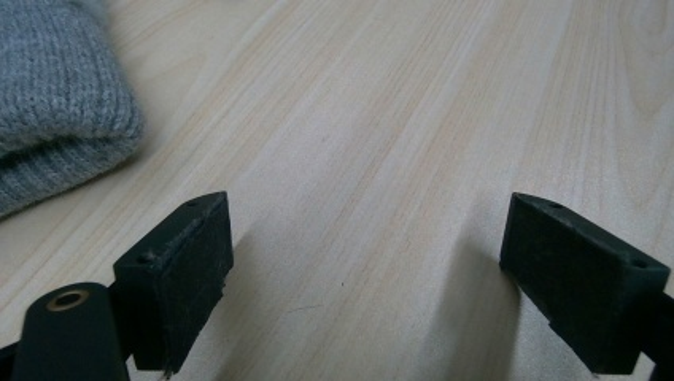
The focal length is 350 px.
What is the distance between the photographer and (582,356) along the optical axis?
70 mm

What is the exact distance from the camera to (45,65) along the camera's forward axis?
0.096m

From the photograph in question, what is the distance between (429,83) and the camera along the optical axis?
0.455 ft

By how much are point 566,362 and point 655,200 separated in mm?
66

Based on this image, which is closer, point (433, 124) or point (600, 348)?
point (600, 348)

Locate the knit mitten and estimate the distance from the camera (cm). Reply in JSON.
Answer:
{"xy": [56, 102], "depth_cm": 9.1}

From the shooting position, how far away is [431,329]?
0.097m

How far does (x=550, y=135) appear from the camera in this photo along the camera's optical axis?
5.00 inches

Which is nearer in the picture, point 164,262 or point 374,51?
point 164,262

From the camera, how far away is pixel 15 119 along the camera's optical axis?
0.088 meters

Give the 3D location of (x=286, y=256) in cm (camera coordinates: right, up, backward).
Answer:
(-1.5, -2.0, -10.6)

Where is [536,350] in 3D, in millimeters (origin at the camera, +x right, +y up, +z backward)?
(55, -44, -94)

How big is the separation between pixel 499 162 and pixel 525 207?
0.143 ft

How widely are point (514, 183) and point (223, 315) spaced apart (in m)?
0.103

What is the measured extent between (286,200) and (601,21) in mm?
165

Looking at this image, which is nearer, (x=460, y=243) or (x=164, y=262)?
(x=164, y=262)

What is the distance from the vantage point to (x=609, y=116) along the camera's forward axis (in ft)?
0.431

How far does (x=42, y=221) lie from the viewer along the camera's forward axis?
0.110 m
